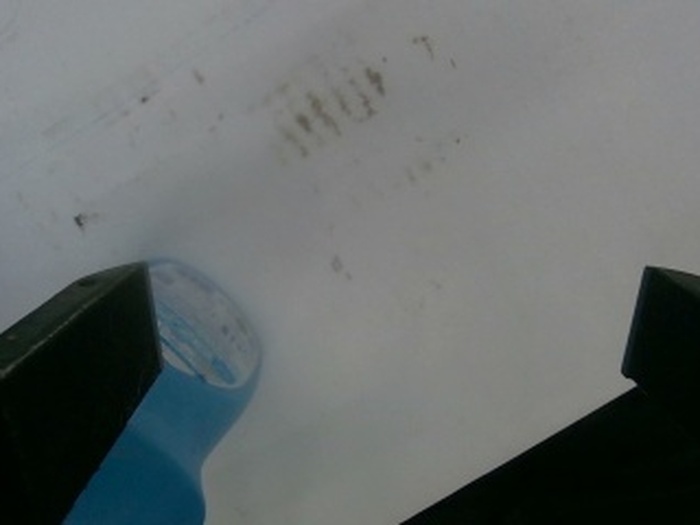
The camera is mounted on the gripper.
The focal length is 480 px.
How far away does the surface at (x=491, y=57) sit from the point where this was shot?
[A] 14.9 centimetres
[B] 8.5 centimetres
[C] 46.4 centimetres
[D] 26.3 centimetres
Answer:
[D]
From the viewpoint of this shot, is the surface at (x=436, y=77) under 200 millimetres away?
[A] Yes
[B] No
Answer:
[B]
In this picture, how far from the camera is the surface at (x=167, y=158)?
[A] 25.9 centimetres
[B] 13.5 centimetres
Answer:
[A]
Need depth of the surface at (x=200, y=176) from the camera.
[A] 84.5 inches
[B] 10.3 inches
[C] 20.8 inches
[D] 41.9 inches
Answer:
[B]
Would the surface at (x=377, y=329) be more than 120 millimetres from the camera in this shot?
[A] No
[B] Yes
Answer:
[B]
